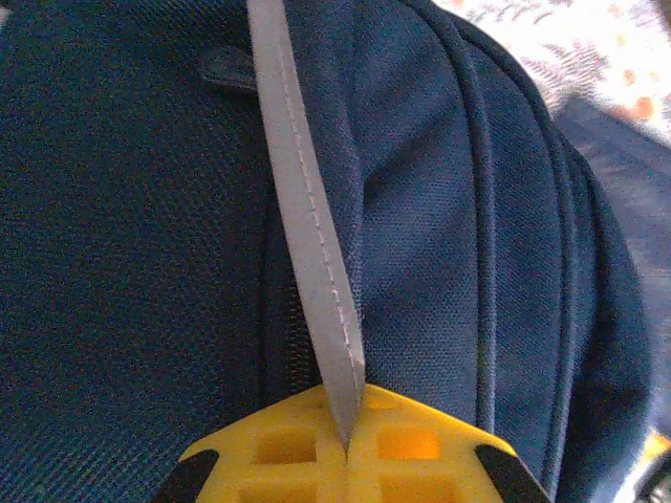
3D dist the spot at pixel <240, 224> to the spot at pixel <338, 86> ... 1.4 in
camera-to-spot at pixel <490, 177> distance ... 4.5 in
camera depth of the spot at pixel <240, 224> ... 3.4 in
